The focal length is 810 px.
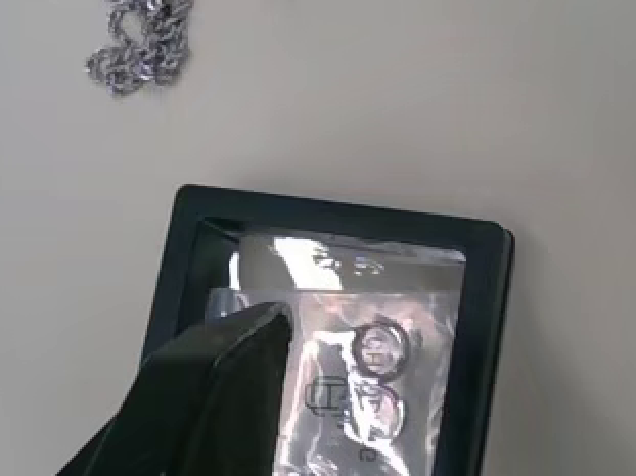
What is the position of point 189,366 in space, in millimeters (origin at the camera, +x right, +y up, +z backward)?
(-11, -12, -76)

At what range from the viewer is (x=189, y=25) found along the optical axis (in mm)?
212

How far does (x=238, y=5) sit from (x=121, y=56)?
3.2cm

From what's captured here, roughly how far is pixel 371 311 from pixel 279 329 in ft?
0.213

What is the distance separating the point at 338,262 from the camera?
6.51 inches

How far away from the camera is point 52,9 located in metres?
0.232

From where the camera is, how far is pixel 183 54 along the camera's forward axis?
8.25 inches

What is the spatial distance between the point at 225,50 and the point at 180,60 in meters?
0.012

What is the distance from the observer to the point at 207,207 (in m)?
0.171

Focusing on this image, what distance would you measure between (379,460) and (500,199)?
59mm

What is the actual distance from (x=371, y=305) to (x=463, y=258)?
2.2cm

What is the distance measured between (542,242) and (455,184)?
2.4cm

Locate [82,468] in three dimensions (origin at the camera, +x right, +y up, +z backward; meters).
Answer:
(-0.018, -0.018, -0.067)

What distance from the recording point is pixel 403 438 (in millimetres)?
149

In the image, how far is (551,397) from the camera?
0.499ft

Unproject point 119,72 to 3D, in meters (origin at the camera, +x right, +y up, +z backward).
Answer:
(-0.049, 0.042, -0.215)

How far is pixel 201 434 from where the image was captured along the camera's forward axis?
6.9 cm

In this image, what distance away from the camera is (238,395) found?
0.079 m
